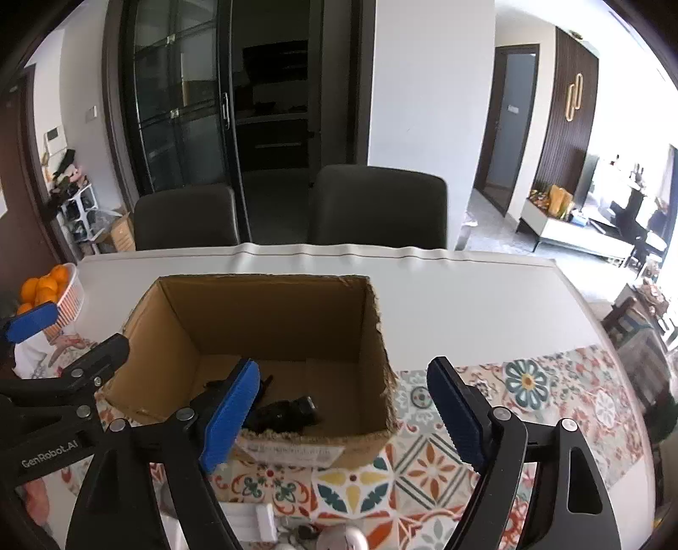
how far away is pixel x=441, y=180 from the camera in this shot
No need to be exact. About 65 cm.
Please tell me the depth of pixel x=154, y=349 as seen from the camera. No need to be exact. About 22 cm.
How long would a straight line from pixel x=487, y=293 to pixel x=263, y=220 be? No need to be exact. About 201 cm.
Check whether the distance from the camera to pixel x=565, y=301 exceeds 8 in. Yes.
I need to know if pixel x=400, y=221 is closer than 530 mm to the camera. No.
